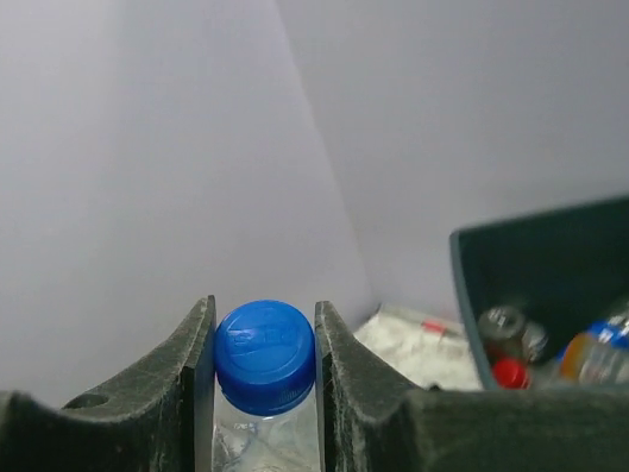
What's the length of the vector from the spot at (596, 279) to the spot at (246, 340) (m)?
Just about 0.646 meters.
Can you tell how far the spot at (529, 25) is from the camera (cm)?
About 61.7 centimeters.
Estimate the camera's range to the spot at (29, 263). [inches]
I'd estimate 26.5 inches.
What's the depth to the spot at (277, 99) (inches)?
Approximately 36.7 inches.
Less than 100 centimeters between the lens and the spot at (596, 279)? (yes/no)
yes
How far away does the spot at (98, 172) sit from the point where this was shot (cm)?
Depth: 72.5 centimeters.
